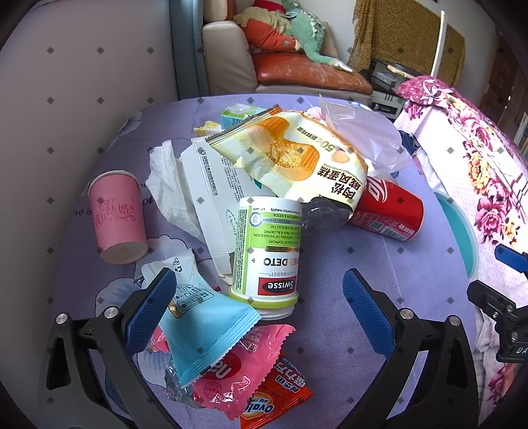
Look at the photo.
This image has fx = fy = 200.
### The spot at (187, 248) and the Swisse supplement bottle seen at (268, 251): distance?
10.5 cm.

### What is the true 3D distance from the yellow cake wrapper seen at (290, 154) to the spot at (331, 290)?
13.5 cm.

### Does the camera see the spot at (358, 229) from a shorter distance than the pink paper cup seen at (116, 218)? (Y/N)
N.

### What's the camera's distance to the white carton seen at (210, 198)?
17.8 cm.

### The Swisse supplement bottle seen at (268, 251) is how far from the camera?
13.8 cm.

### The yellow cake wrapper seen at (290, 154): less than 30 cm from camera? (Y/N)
Y.

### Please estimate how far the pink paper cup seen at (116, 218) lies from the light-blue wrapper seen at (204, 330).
14.2 cm.

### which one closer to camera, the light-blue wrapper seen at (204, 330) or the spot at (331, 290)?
The light-blue wrapper seen at (204, 330).

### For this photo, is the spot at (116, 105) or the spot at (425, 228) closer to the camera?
The spot at (425, 228).

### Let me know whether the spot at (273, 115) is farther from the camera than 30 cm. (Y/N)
N.

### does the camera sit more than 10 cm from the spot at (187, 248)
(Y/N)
Y.

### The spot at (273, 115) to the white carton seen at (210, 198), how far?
9.8 cm.

